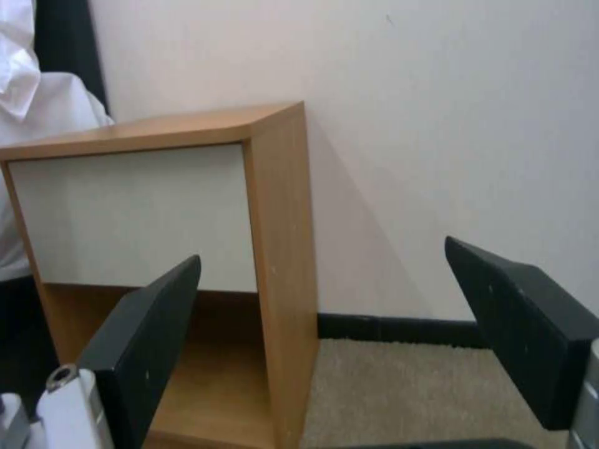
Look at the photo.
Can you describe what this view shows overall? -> A wooden cabinet with a pale front panel and an open space below stands against a plain light wall. White fabric is visible at the left, and the floor on the right looks like beige carpet with a black baseboard behind it. Two dark gripper fingers reach in from the lower left and the right.
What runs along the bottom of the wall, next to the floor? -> A black baseboard runs along the bottom of the wall next to the floor.
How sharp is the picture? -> Slightly soft and a bit grainy
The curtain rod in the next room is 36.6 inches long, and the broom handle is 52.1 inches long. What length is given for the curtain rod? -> The curtain rod is given as 36.6 inches long.
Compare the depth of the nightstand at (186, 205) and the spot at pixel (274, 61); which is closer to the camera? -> nightstand at (186, 205)
